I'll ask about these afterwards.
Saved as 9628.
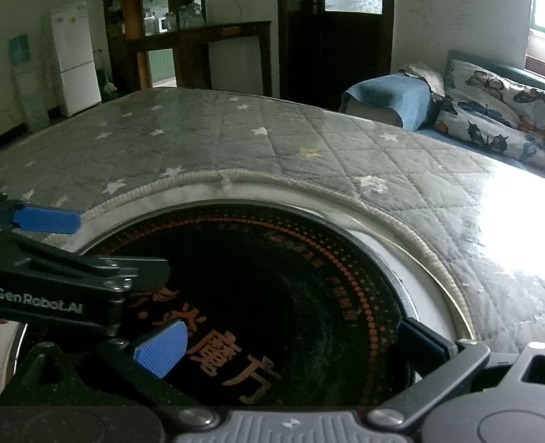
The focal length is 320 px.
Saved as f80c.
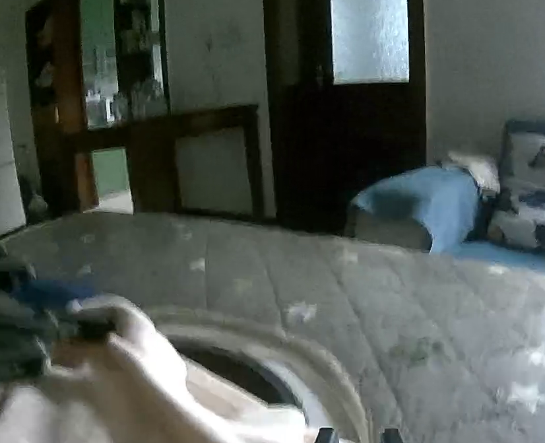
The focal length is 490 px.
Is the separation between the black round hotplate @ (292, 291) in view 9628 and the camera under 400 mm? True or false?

true

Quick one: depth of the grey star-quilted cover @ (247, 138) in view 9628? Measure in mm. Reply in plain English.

Roughly 348 mm.

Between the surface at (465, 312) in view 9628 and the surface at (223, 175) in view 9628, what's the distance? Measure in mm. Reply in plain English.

Roughly 215 mm in a straight line.

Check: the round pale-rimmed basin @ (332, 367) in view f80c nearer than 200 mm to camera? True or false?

false

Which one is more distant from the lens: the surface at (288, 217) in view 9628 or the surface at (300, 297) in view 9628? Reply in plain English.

Probably the surface at (288, 217) in view 9628.

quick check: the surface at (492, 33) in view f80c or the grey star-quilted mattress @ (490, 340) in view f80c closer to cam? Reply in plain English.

Pretty sure it's the grey star-quilted mattress @ (490, 340) in view f80c.

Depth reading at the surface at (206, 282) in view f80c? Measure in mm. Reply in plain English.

It's 441 mm away.

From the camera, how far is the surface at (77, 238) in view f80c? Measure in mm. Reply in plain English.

It's 670 mm away.

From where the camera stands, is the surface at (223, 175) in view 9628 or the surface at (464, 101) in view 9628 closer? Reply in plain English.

The surface at (223, 175) in view 9628 is the nearer one.

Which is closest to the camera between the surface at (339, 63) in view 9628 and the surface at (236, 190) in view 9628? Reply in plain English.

The surface at (236, 190) in view 9628 is nearer.

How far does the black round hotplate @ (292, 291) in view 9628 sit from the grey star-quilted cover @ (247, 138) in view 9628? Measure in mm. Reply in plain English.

It's about 218 mm.

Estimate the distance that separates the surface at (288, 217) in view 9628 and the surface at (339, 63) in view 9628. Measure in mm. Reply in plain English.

Around 2159 mm, point to point.

